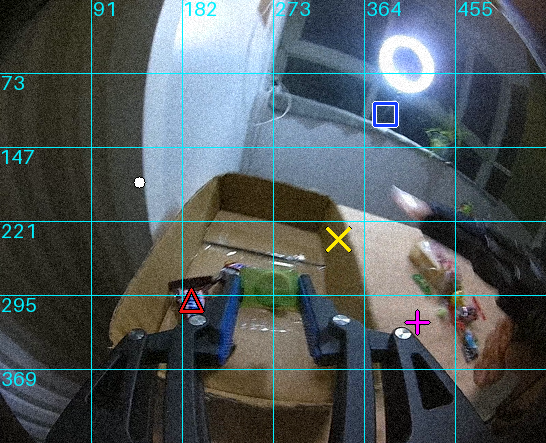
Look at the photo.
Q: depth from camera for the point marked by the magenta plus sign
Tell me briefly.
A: It's 8.1 inches away.
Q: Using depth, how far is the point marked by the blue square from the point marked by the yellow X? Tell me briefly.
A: Estimated: 31.6 inches.
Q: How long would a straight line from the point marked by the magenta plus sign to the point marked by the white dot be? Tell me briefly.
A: 13.8 inches or so.
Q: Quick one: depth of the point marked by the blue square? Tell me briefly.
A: It's roughly 27.9 inches from the lens.
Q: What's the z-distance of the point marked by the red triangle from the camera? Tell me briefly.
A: The camera is 6.2 inches from the point marked by the red triangle.
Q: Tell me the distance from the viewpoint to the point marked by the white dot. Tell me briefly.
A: The camera is 5.7 inches from the point marked by the white dot.
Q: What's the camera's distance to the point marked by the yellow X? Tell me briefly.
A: It's 9.5 inches away.
